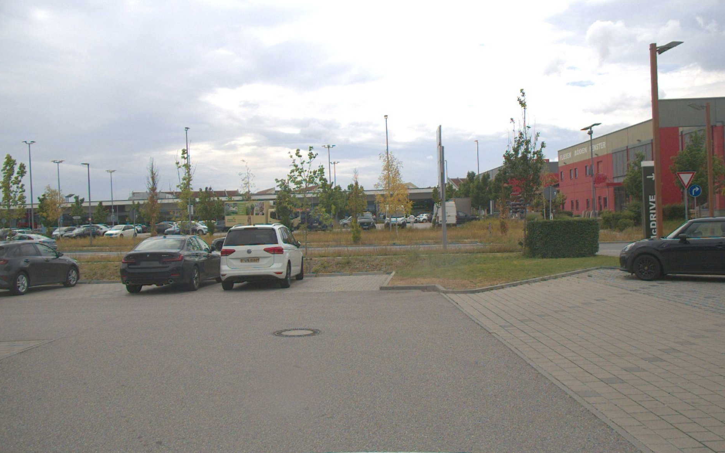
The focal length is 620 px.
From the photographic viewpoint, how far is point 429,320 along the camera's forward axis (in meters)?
9.93

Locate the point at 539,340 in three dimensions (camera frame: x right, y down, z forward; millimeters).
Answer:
(2302, 1408, 8077)

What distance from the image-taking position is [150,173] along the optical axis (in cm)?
3432

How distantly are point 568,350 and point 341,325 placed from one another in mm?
3416

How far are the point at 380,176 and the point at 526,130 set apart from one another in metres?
29.8

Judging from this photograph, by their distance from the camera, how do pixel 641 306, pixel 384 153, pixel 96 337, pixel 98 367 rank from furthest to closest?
pixel 384 153, pixel 641 306, pixel 96 337, pixel 98 367

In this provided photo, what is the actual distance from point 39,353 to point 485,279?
1041cm

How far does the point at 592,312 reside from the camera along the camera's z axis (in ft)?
33.3

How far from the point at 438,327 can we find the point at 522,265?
1117 centimetres

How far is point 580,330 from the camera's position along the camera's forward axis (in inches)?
343

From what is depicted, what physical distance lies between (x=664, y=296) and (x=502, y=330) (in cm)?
484

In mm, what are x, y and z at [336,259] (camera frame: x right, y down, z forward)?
(-1193, 1413, 28341)

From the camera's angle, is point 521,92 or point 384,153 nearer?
point 521,92

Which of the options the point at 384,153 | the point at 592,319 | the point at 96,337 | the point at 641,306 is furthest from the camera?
the point at 384,153

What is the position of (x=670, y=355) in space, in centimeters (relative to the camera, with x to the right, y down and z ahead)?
(345, 138, 697)

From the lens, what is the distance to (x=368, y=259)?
2812 centimetres

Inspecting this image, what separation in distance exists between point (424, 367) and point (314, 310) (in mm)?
4977

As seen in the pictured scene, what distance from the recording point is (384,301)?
12.5 m

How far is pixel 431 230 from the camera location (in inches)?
2340

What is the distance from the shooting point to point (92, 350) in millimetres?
8042

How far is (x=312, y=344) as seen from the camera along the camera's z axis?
8061 mm

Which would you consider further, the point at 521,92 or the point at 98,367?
the point at 521,92

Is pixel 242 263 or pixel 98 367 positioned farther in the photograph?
pixel 242 263
